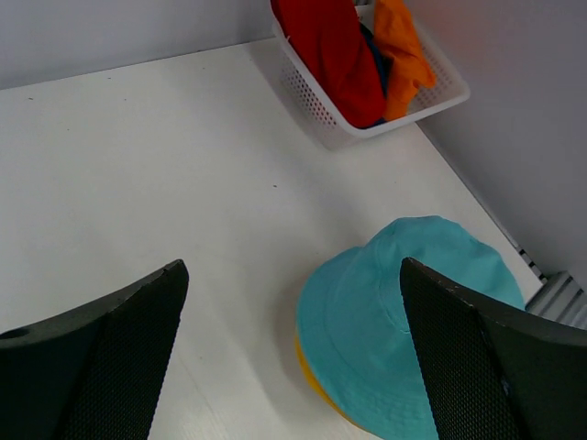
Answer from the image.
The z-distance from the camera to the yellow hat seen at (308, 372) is 393 millimeters.
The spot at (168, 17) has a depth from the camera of 572 millimeters.
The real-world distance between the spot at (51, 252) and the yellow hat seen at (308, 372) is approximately 342 millimeters.
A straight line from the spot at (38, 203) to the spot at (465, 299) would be 520 millimeters long.
